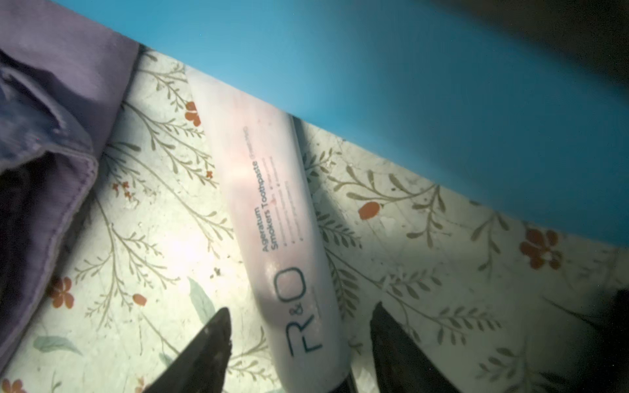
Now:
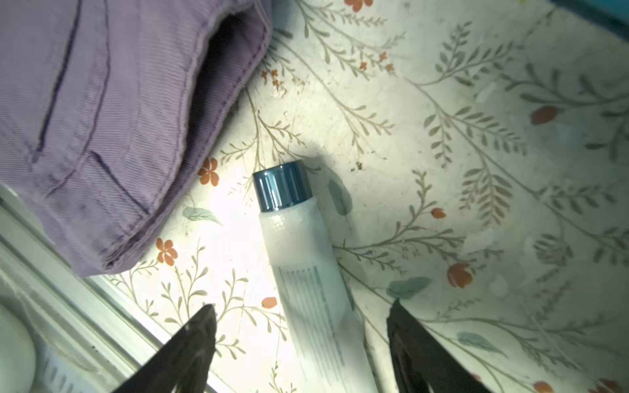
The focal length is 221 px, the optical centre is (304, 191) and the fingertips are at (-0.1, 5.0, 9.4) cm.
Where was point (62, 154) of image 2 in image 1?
out of view
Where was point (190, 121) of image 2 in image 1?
[14, 254]
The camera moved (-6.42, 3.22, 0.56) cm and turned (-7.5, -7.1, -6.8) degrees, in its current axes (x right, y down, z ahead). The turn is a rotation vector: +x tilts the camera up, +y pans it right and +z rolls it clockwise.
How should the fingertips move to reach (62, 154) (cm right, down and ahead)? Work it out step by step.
In image 1: out of view, so can't triangulate
Depth ≈ 13.2 cm
Right of the camera = (x - centre x) · depth / focal length = (62 - 304) · 13.2 / 221 = -14.5 cm
Down from the camera = (y - centre y) · depth / focal length = (154 - 191) · 13.2 / 221 = -2.2 cm
From the fingertips = (right, down, depth) - fingertips = (-14.5, -2.2, 13.2) - (-0.1, 5.0, 9.4) = (-14.4, -7.2, 3.8) cm
Would the fingertips close on that exact spot? no
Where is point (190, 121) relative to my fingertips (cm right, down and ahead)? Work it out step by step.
In image 1: (14, 254)
Lens distortion: small
Corrected for the turn = (14, 254) rotated by (7.5, 7.1, 6.8) degrees = (79, 190)
Parallax in x = 79 - 190 = -111 px
Pixels from centre = 79 - 304 = -225 px
Depth = (focal length · move right - pixels from centre · move ahead) / parallax = (221 · (-6.42) - (-225) · 0.56) / (-111) = (-1418.82 - (-126)) / (-111) = -1292.82 / (-111) = 11.6 cm
Right of the camera ≈ -6.0 cm
Down from the camera ≈ -3.4 cm
From the fingertips = (right, down, depth) - fingertips = (-6.0, -3.4, 11.6) - (-0.1, 5.0, 9.4) = (-5.9, -8.4, 2.2) cm
Would the fingertips close on that exact spot? no
